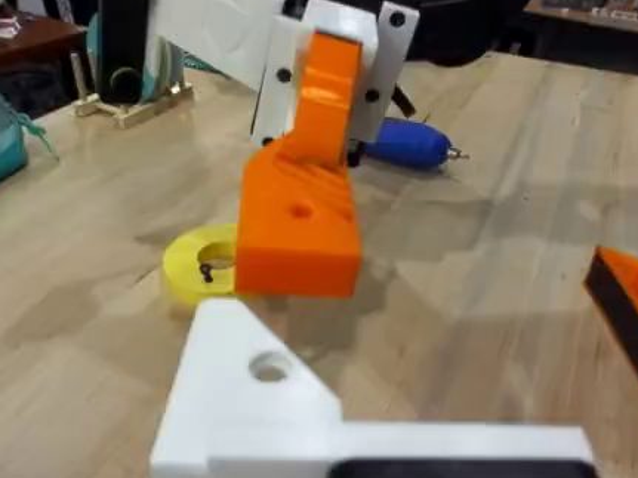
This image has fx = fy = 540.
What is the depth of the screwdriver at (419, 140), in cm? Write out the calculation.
True size ≈ 5.0 cm
Opposite edges: (413, 169), (423, 123)
Apparent size = sqrt((423 - 413)^2 + (169 - 123)^2) = 47 px
Depth = focal length * true size / apparent size = 540 * 5.0 / 47 = 57.4 cm
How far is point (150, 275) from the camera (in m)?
0.429
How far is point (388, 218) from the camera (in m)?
0.506
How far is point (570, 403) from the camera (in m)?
0.344
